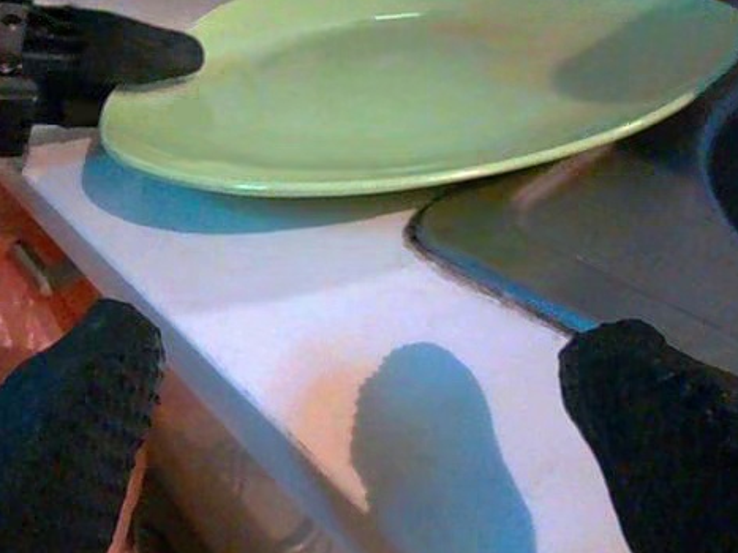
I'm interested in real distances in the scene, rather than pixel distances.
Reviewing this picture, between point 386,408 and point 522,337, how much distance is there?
38 millimetres

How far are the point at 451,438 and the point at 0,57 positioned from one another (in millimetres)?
189

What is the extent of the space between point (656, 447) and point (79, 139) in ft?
0.854

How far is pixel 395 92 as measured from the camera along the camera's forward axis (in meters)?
0.254

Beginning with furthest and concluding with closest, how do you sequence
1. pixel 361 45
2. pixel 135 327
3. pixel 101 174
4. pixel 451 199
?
pixel 361 45 → pixel 101 174 → pixel 451 199 → pixel 135 327

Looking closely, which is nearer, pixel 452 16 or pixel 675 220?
pixel 675 220

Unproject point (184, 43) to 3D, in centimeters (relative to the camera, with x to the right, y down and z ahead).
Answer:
(-7.7, -9.6, 25.8)

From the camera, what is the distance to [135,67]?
0.243 metres

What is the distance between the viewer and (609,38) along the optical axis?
25.4cm

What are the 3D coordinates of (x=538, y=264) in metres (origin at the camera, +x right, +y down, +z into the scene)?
(0.044, -0.003, 0.173)

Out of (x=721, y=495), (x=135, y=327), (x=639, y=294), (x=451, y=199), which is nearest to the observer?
(x=721, y=495)

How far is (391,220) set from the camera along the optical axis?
196 mm

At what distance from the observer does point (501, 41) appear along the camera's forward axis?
27.8 cm

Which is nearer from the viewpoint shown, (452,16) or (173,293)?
(173,293)

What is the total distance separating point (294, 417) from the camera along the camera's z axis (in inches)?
5.79

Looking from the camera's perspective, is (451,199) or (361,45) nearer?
(451,199)

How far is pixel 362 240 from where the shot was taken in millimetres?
192

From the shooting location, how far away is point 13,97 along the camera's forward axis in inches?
8.03

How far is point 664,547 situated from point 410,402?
73mm

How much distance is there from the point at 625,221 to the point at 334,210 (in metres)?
0.085

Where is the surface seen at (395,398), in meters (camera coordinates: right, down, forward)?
(0.006, 0.028, 0.148)

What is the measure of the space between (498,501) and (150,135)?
0.559ft

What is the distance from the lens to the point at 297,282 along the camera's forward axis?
0.599ft
